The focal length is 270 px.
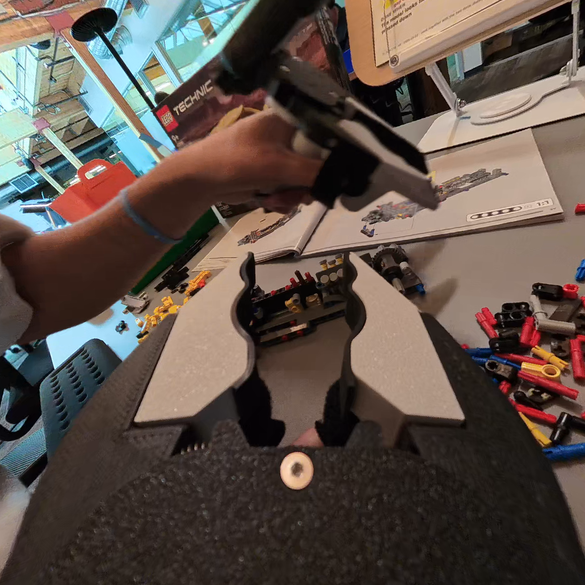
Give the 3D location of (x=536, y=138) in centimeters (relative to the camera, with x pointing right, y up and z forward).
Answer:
(28.7, 18.1, 30.4)

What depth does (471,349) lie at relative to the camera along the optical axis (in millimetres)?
171

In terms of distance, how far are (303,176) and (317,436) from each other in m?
0.189

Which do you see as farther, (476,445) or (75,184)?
(75,184)

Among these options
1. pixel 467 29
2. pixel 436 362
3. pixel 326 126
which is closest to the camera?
pixel 436 362

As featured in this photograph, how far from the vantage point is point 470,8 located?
0.284 m

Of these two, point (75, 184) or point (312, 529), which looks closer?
point (312, 529)

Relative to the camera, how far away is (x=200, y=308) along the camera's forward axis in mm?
96

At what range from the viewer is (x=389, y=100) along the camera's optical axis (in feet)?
5.685

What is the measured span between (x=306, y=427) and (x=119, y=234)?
242 millimetres

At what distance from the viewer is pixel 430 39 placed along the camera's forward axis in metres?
0.306

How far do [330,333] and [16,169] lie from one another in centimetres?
721.6

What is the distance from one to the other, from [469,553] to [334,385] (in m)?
0.166

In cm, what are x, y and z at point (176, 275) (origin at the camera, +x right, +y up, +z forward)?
(-21.8, 3.3, 52.4)

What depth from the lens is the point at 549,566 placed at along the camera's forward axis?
0.138 feet

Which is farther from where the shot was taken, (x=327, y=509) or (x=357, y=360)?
(x=357, y=360)

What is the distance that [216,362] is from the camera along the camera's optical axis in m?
0.077

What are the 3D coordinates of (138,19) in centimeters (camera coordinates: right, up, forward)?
(-239.9, 427.1, 420.8)

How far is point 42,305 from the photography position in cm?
29.9

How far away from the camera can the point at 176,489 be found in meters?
0.049

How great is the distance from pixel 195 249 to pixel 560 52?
3.293m

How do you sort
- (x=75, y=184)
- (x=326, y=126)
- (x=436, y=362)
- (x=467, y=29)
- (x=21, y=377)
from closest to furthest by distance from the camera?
(x=436, y=362)
(x=326, y=126)
(x=467, y=29)
(x=21, y=377)
(x=75, y=184)

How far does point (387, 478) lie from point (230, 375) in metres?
0.042
